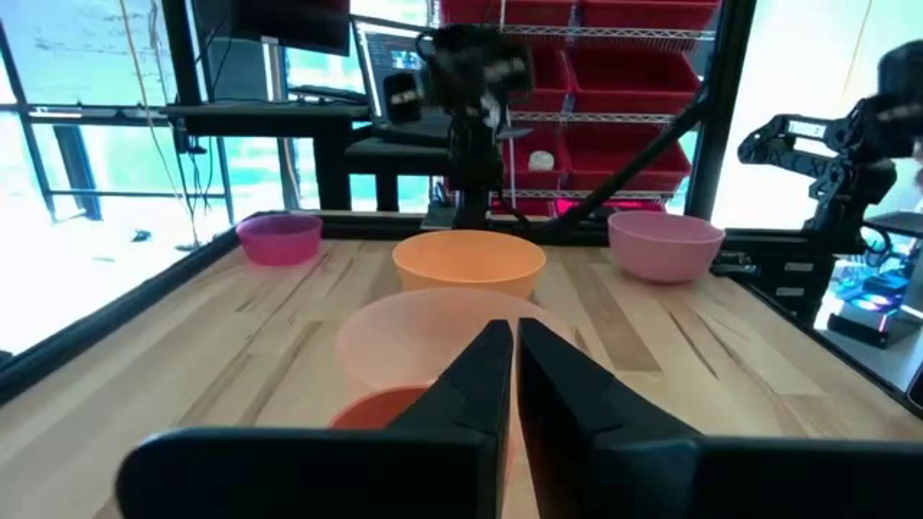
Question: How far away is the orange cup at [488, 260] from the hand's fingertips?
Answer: About 17.7 in

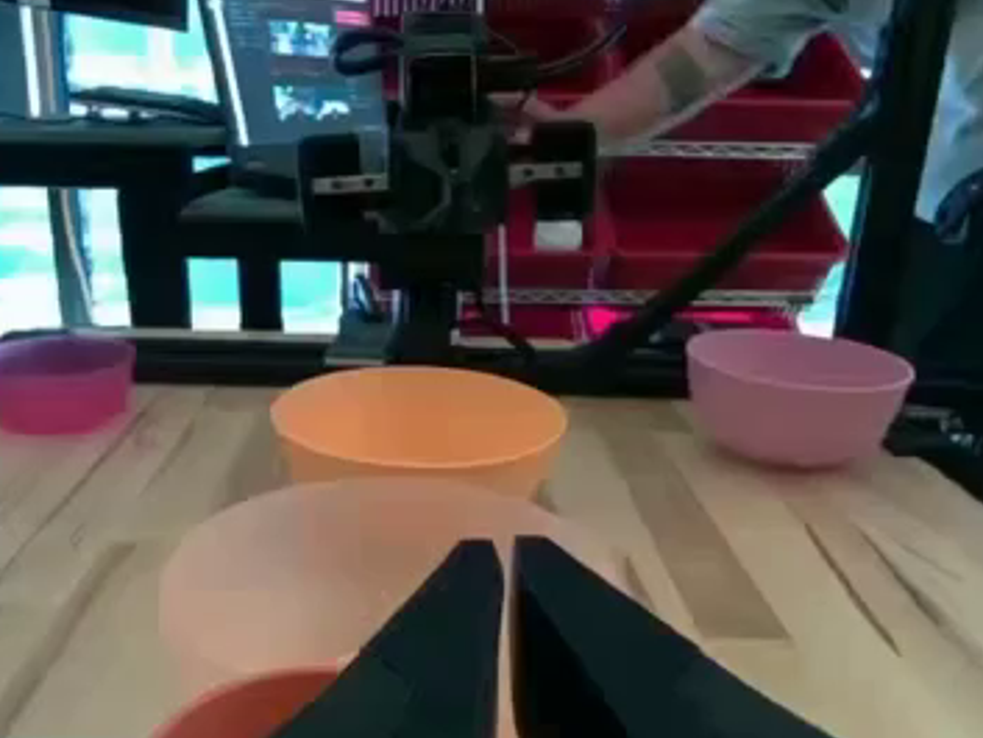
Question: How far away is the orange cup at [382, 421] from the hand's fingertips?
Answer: About 17.2 in

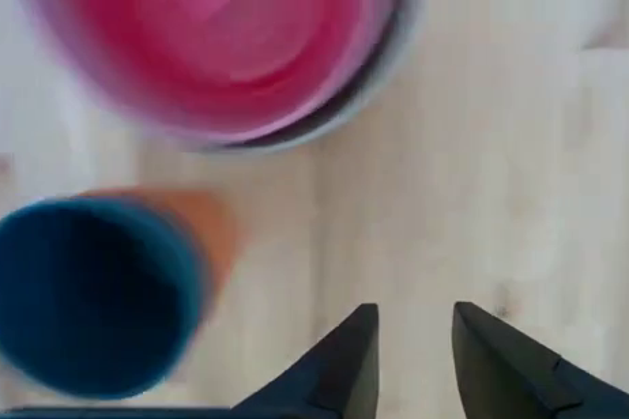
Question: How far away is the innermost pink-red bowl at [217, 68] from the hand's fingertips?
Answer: About 7.7 in

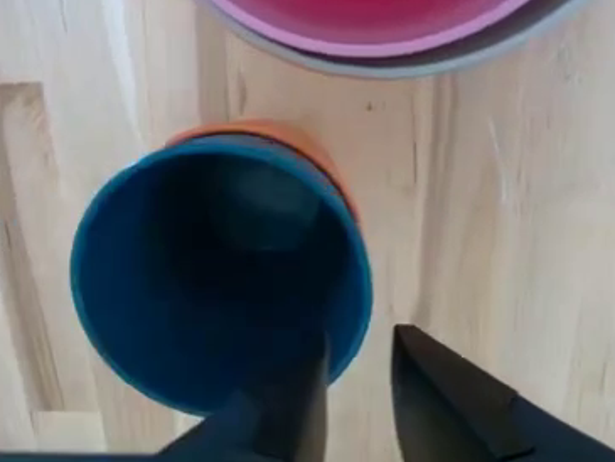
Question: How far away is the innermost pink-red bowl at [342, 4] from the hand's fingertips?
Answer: About 5.3 in

